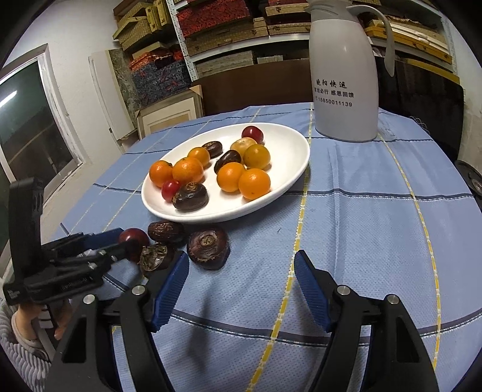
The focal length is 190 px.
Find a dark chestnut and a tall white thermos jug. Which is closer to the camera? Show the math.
Dark chestnut: at (208, 247), depth ≈ 16.7 cm
Tall white thermos jug: at (342, 61), depth ≈ 19.9 cm
Comparison: 16.7 < 19.9
Closer: dark chestnut
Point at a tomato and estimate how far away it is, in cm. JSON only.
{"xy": [171, 187], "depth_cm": 23.6}
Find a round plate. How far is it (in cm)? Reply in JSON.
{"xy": [288, 147], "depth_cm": 27.4}
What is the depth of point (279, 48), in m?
0.806
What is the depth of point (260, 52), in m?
0.851
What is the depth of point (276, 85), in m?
0.907
